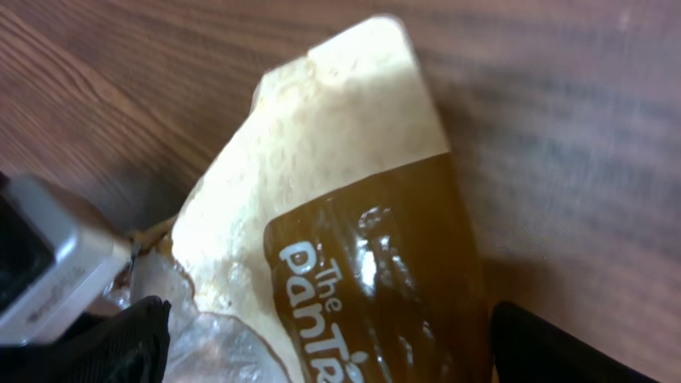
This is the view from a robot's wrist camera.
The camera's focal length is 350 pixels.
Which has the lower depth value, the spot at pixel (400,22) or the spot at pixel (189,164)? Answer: the spot at pixel (400,22)
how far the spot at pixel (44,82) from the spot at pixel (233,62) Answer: 15.5 cm
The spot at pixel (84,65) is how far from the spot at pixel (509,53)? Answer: 24.1 cm
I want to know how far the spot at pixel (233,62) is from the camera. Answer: 17.4 cm
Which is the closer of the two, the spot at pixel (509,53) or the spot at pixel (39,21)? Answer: the spot at pixel (509,53)
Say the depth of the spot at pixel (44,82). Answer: 23.0 cm
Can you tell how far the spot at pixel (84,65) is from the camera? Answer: 21.4 cm
